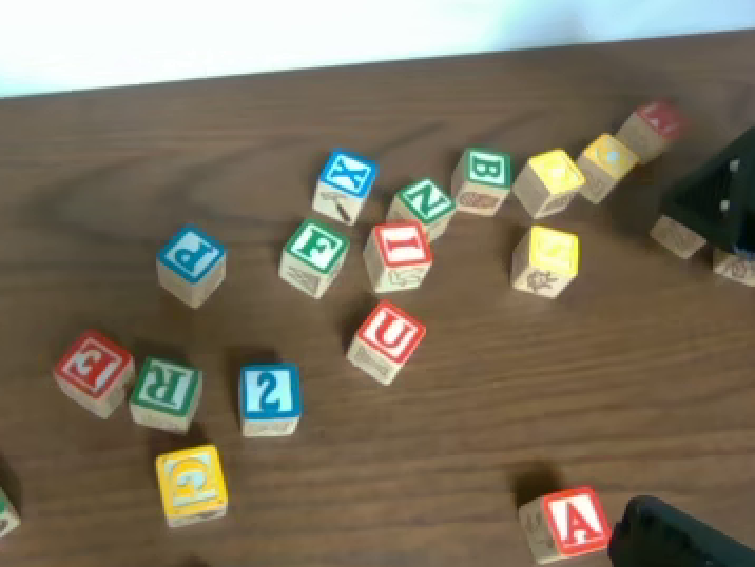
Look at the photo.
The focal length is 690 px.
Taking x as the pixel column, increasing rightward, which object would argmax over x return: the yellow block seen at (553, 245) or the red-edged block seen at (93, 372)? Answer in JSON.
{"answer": "the yellow block"}

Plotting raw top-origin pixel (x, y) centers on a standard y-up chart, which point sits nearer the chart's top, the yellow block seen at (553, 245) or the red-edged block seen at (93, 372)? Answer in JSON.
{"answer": "the red-edged block"}

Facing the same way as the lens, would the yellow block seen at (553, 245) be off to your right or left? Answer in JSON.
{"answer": "right"}

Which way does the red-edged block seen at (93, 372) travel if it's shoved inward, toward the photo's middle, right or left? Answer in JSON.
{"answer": "right"}

